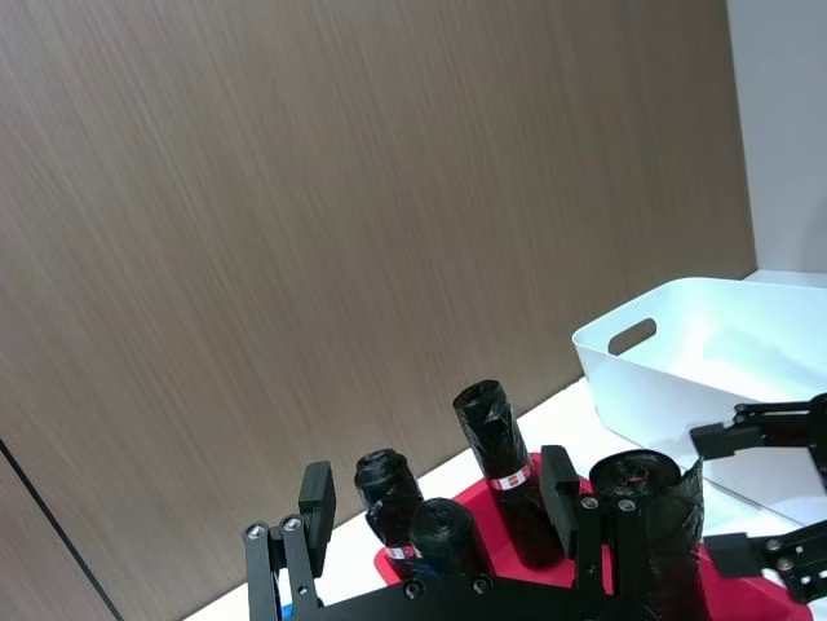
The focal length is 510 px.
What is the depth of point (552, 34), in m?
0.611
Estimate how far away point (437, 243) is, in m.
0.588
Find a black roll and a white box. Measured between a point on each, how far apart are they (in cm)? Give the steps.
Black roll: at (446, 537), depth ≈ 27.9 cm
White box: at (733, 342), depth ≈ 59.9 cm
Difference in the image plane ≈ 36.9 cm
Depth difference = 59.9 - 27.9 = 32.0 cm
Straight-line distance = sqrt(difference in the image plane^2 + depth difference^2) = sqrt(36.9^2 + 32.0^2) = 48.8 cm
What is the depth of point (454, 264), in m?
0.602
